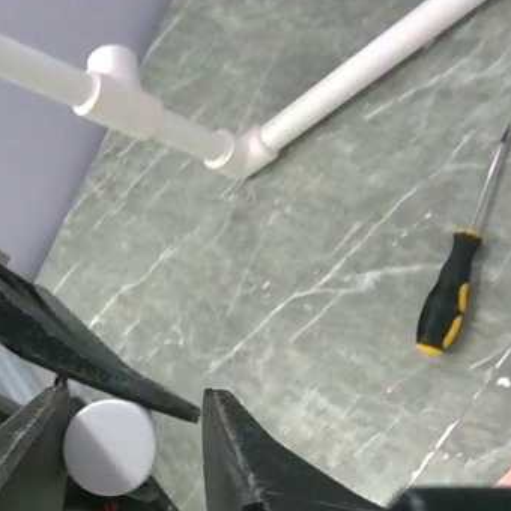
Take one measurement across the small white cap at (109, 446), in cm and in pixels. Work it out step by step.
Actual span ≈ 2.1 cm
Edge pixels: (109, 400), (109, 496)
Span in the image = 496 − 400 = 96 px
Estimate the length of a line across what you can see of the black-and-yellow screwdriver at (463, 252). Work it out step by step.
Actual span ≈ 15.7 cm
Edge pixels: (430, 354), (503, 133)
Span in the image = √((503 − 430)² + (354 − 133)²) = 233 px
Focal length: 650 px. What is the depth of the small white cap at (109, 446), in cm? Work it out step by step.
Distance from the camera = focal length × actual span / span in the image = 650 × 2.1 / 96 = 14.2 cm
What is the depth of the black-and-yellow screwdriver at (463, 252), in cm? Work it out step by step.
Distance from the camera = focal length × actual span / span in the image = 650 × 15.7 / 233 = 43.8 cm
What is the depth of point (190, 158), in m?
0.651
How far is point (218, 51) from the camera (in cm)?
64.9
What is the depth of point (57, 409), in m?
0.133
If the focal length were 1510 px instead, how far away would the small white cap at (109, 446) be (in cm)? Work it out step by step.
Distance from the camera = focal length × actual span / span in the image = 1510 × 2.1 / 96 = 33.0 cm
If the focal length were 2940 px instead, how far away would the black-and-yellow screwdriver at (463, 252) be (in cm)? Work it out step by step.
Distance from the camera = focal length × actual span / span in the image = 2940 × 15.7 / 233 = 198.1 cm
